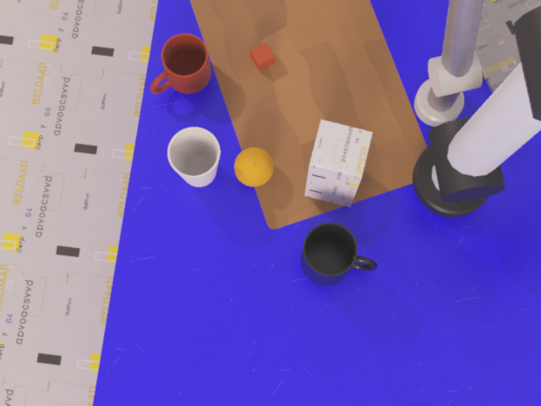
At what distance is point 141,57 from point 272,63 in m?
0.79

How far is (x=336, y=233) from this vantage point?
1.42 m

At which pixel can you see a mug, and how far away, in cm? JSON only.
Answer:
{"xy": [183, 62], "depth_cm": 152.5}

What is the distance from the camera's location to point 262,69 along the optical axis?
1523 millimetres

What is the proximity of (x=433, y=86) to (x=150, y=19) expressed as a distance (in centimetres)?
106.6

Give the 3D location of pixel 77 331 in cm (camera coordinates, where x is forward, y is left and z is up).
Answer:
(209.2, 44.1, -29.4)

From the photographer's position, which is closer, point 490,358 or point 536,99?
point 536,99

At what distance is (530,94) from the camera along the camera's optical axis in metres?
0.98

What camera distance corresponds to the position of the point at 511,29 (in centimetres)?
152.9

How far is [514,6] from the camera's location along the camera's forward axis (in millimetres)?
1538

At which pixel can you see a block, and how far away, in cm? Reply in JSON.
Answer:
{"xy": [262, 57], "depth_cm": 149.8}

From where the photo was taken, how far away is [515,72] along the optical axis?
1050mm

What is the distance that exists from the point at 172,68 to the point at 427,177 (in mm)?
456

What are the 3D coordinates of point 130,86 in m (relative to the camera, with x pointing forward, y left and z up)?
(2.220, 0.339, 0.281)

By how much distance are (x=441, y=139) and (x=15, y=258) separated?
1.17 m

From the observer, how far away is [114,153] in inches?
85.98

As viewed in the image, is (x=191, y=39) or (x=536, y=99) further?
(x=191, y=39)

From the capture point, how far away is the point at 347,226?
146.8cm
